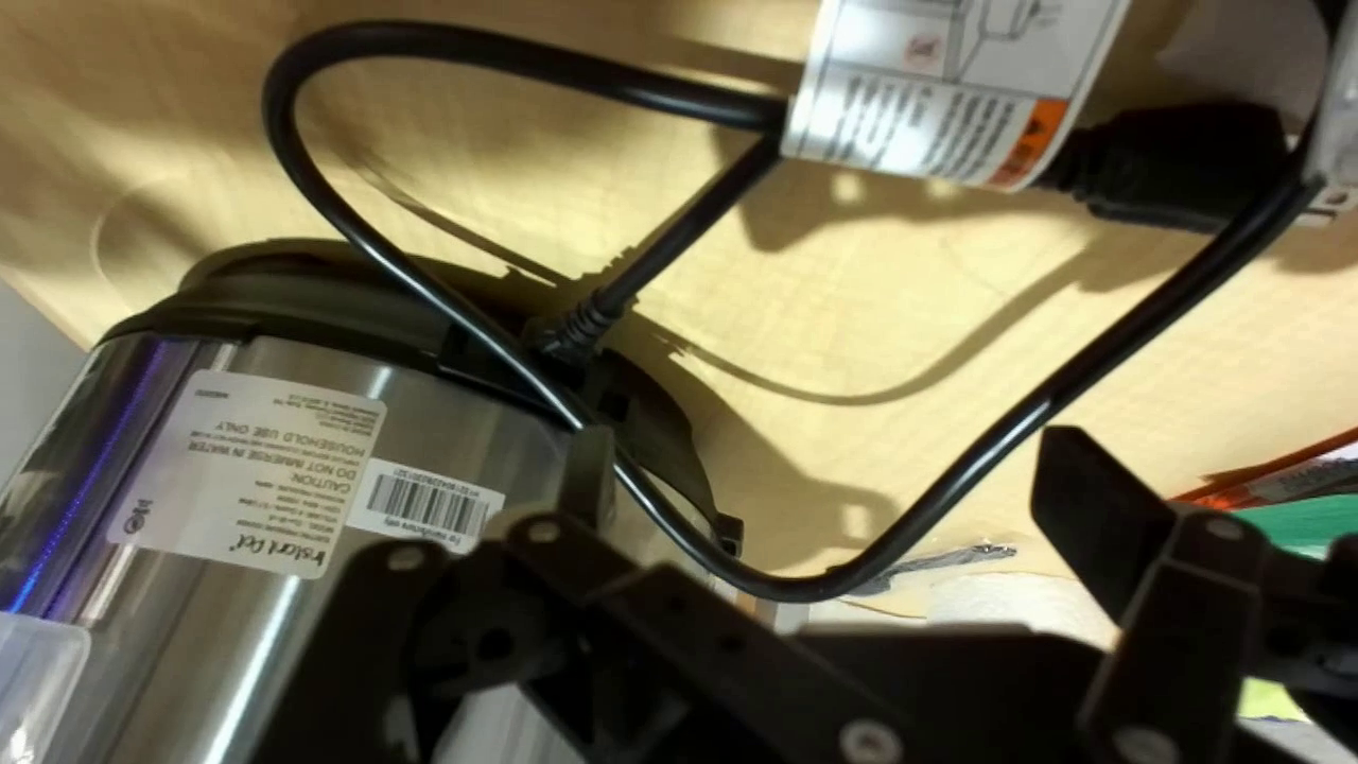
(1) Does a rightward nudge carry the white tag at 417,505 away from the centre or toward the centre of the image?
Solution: Toward the centre.
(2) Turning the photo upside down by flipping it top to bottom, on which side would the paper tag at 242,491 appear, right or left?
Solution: Left.
